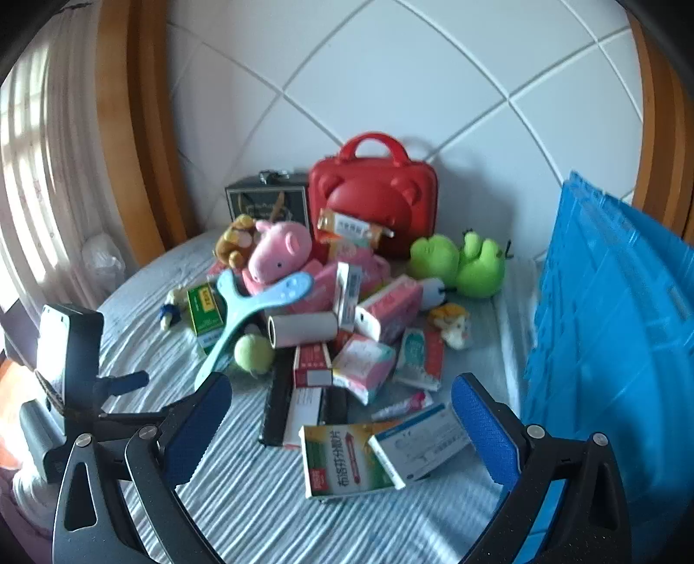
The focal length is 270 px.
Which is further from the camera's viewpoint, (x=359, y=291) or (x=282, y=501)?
(x=359, y=291)

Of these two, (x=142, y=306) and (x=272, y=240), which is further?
(x=142, y=306)

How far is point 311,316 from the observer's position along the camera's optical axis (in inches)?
14.59

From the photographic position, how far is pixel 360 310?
367 mm

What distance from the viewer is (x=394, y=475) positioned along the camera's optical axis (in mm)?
233

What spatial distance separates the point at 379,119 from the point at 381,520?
757mm

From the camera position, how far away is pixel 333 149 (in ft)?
2.03

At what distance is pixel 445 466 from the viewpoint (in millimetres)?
264

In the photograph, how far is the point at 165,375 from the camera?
0.38m

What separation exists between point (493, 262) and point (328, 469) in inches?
17.05

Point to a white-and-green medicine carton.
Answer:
[347, 460]

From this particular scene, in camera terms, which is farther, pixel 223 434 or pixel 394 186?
pixel 394 186

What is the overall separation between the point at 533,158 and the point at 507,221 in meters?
0.21

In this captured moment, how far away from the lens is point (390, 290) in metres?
0.39

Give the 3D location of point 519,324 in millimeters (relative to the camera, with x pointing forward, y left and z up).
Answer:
(439, -342, -57)

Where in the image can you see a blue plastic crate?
[607, 313]

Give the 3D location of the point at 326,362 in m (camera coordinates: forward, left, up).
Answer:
(0.349, 0.023, -0.091)

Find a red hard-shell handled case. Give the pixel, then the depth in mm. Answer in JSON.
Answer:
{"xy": [373, 195], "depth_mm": 523}

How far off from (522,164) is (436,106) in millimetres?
275

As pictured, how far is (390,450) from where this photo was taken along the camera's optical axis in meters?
0.25
